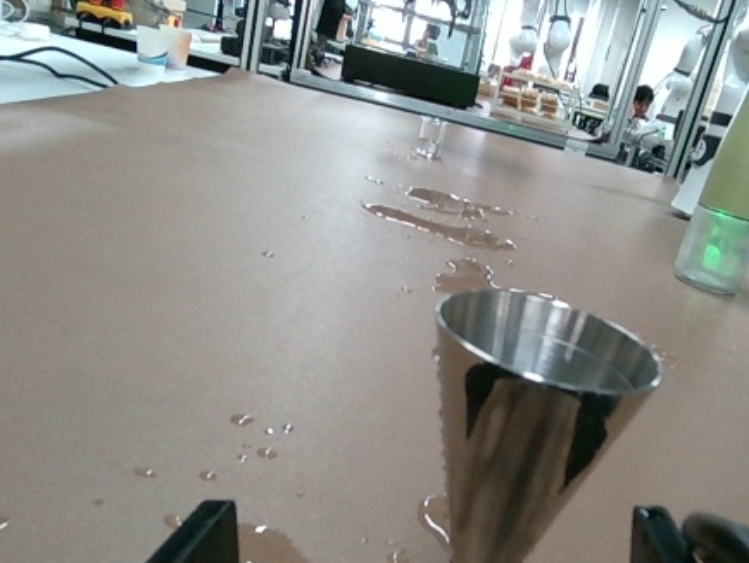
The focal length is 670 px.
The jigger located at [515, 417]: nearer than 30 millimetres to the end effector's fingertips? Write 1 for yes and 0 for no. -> 0
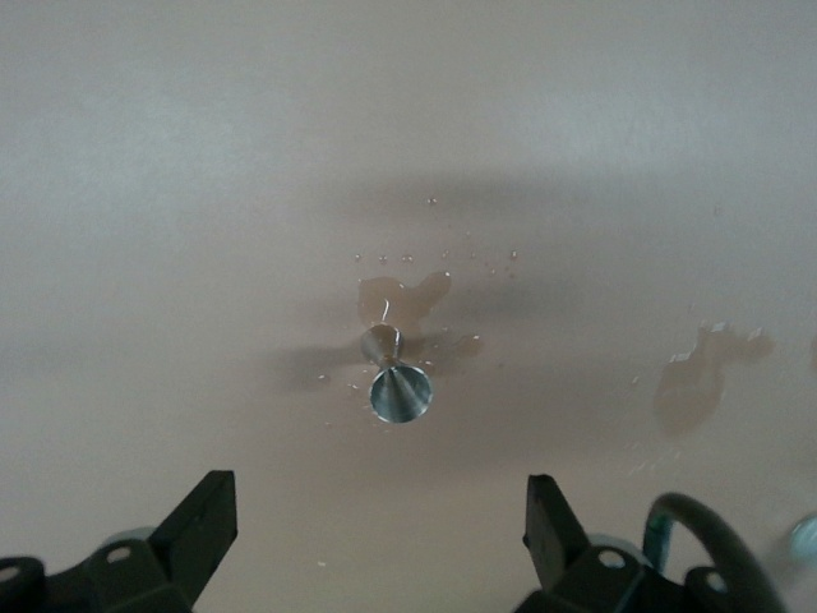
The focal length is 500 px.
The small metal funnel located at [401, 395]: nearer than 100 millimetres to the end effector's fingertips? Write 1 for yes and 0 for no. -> 0
